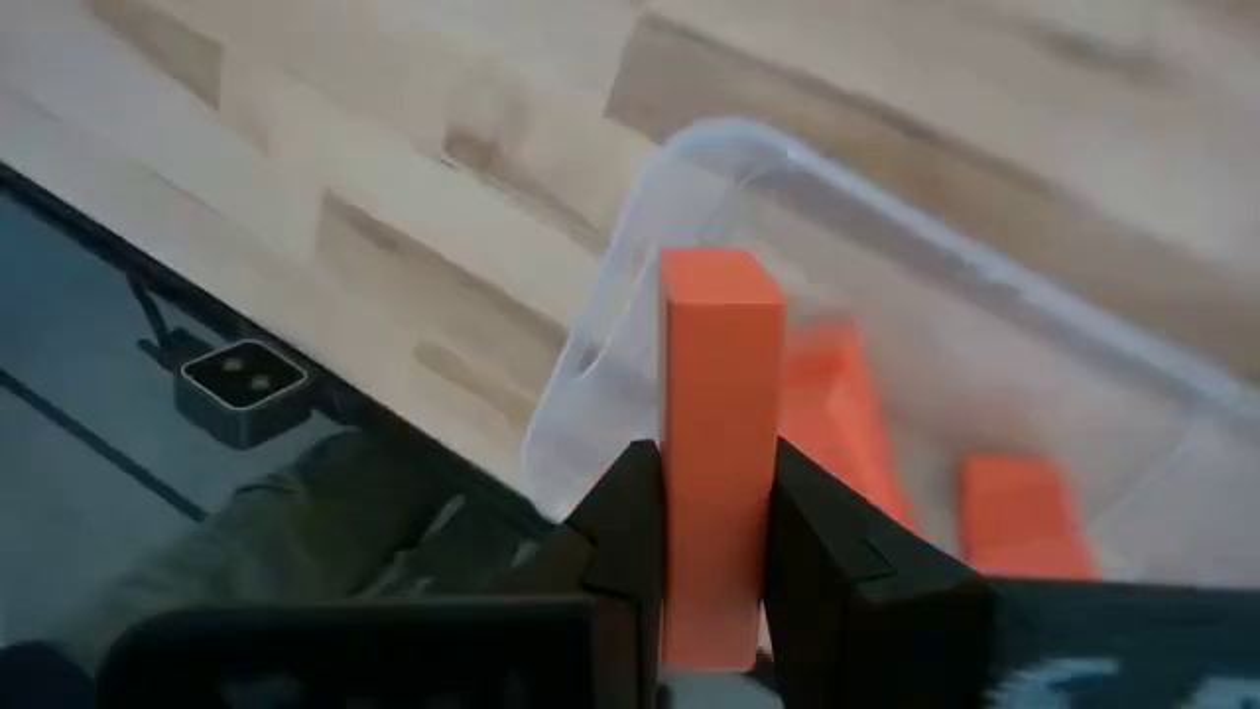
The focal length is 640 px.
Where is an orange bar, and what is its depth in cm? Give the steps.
Position in the image: (719, 292)
Edges: (664, 459), (774, 459)
Apparent size = 774 - 664 = 110 px
Physical size ≈ 1.4 cm
Depth = focal length · physical size / apparent size = 640 · 1.4 / 110 = 8.1 cm
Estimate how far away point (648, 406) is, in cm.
28.1
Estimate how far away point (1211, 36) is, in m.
0.179
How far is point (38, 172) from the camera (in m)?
0.378
